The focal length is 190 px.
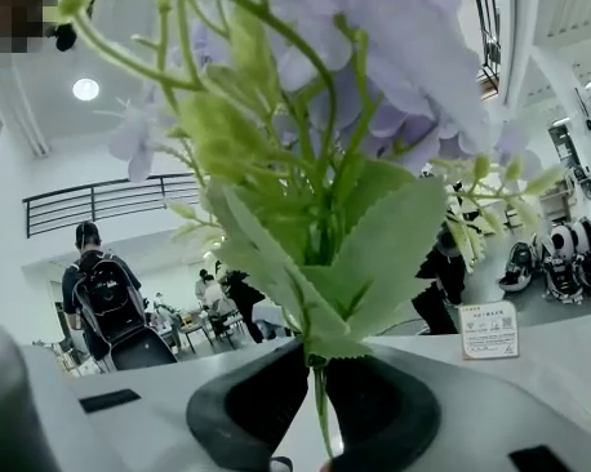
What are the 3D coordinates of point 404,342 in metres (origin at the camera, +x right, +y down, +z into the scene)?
(0.296, 0.296, 0.444)

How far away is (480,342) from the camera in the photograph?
10.12 inches

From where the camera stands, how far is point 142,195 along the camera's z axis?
364.8 cm

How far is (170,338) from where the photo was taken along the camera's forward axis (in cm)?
315.8

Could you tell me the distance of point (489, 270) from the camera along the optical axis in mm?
1880

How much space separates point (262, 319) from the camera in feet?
5.293

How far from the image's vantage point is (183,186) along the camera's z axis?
166.17 inches

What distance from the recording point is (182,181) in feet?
13.881

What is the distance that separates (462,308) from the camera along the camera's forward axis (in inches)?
11.93

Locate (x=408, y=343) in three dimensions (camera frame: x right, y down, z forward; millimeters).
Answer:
(301, 294, 432)

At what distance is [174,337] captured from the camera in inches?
126.09
